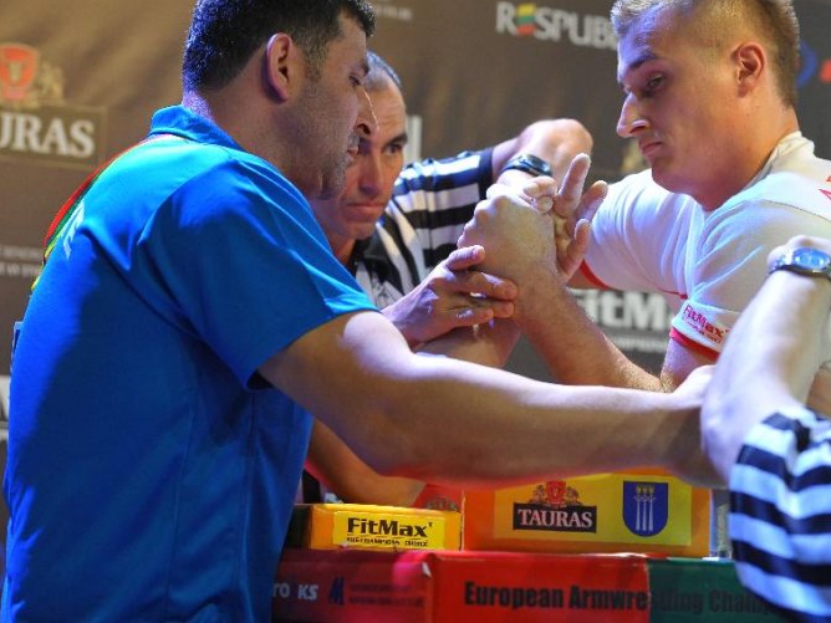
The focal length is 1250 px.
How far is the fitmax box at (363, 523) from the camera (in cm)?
150.5
